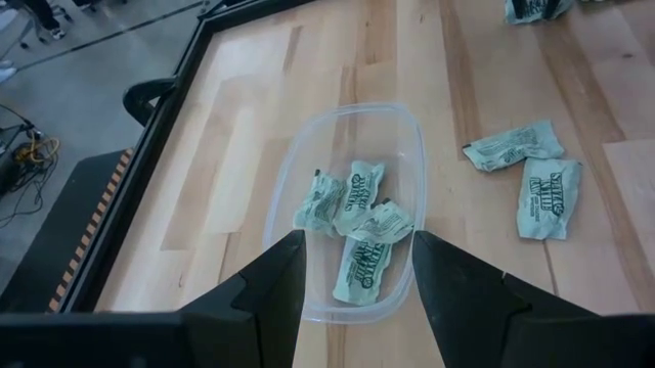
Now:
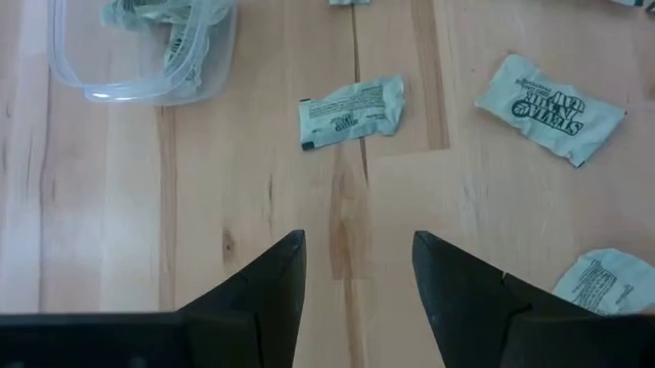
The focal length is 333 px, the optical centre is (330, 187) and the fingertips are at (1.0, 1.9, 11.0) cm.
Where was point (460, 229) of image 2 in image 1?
out of view
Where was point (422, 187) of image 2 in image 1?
out of view
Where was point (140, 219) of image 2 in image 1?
out of view
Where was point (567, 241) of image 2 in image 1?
out of view
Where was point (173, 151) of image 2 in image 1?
[342, 354]
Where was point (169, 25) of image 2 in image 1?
[347, 232]
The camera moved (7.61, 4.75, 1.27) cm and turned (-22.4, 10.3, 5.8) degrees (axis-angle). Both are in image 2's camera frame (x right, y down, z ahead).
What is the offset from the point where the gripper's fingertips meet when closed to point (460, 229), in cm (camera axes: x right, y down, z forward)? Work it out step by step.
Same point in image 1: out of view, so can't triangulate
Depth by eye ≈ 16.4 cm
Right of the camera = (x − centre x) × depth ÷ focal length = (460 − 330) × 16.4 ÷ 333 = 6.4 cm
Down from the camera = (y − centre y) × depth ÷ focal length = (229 − 187) × 16.4 ÷ 333 = 2.1 cm
From the fingertips = (right, down, depth) − fingertips = (6.4, 2.1, 16.4) − (1.0, 1.9, 11.0) = (5.4, 0.2, 5.4) cm
Would closing now pinch that exact spot? no
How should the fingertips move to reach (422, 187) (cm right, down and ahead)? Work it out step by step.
Same point in image 1: out of view, so can't triangulate
Depth by eye ≈ 17.1 cm
Right of the camera = (x − centre x) × depth ÷ focal length = (422 − 330) × 17.1 ÷ 333 = 4.7 cm
Down from the camera = (y − centre y) × depth ÷ focal length = (187 − 187) × 17.1 ÷ 333 = 0.0 cm
From the fingertips = (right, down, depth) − fingertips = (4.7, 0.0, 17.1) − (1.0, 1.9, 11.0) = (3.7, -1.9, 6.1) cm
Would closing now pinch that exact spot? no
